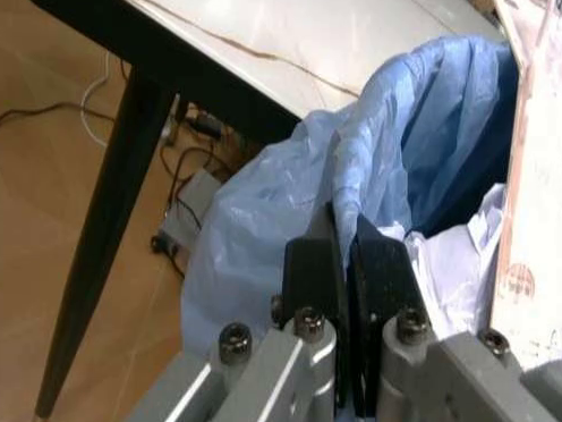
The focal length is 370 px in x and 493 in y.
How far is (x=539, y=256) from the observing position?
0.140 m

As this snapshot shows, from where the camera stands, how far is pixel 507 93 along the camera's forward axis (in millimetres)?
156

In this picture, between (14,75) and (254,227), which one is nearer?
(254,227)

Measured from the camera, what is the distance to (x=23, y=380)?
0.788m

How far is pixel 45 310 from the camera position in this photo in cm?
87.0

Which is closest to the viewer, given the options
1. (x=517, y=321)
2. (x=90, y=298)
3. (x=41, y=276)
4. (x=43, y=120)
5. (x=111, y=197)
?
(x=517, y=321)

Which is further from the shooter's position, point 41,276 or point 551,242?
point 41,276

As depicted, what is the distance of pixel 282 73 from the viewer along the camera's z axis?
29.9cm

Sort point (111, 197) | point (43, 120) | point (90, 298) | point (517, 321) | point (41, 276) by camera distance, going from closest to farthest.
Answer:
point (517, 321) < point (111, 197) < point (90, 298) < point (41, 276) < point (43, 120)

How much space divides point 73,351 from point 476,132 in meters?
0.626

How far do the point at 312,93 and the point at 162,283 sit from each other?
0.825 meters

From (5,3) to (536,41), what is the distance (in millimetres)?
1564

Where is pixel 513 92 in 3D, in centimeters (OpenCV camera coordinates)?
(10.3, -4.0, 15.6)

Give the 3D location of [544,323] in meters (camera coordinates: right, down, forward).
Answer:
(0.105, 0.033, 0.136)

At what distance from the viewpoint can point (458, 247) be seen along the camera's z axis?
0.463 feet

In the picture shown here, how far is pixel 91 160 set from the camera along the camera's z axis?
1116mm

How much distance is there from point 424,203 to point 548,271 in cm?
5.7

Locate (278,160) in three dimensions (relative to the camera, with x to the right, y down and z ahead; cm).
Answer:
(-0.1, -1.7, 16.4)

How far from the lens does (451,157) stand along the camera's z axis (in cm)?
16.5

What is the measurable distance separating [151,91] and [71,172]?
0.843m

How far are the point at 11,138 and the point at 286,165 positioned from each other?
114.7 cm

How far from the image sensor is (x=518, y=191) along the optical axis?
0.142 metres

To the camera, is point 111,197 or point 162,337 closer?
point 111,197
